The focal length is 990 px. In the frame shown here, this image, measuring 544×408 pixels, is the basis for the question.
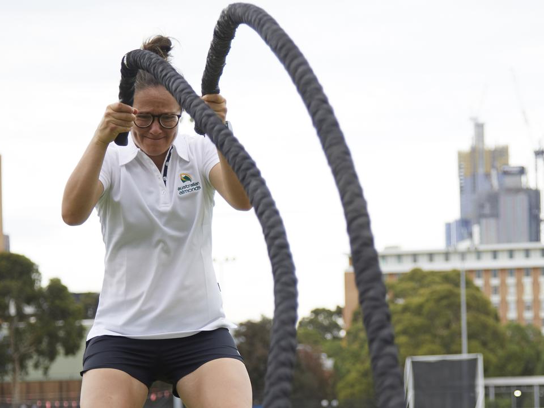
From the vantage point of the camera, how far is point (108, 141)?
8.61 feet

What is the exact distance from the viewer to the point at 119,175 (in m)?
2.85

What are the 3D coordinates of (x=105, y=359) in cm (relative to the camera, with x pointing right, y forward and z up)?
(-46, 275, -43)

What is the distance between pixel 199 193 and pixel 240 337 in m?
46.7

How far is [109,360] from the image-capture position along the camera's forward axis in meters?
2.75

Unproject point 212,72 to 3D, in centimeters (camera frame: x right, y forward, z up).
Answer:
(-17, 283, 38)

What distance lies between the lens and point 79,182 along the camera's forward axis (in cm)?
269

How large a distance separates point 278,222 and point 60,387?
48352mm

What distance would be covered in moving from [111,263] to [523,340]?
6488 centimetres

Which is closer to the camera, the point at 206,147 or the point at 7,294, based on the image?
the point at 206,147

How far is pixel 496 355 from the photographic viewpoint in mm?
50283

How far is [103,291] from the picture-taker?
9.40 feet

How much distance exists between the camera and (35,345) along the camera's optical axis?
4145cm

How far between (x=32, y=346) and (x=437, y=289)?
20491 millimetres

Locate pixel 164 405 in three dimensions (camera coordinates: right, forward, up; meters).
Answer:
(-2.56, 23.56, -4.78)

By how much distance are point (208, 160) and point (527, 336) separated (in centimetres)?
6606

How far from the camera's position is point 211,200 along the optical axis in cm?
301

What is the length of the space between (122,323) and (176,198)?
1.25ft

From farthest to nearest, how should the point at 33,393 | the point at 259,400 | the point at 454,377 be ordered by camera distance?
the point at 33,393, the point at 259,400, the point at 454,377

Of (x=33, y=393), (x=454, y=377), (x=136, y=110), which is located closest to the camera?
(x=136, y=110)

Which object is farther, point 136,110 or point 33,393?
point 33,393

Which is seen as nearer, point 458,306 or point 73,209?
point 73,209

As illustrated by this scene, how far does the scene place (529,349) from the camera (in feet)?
198
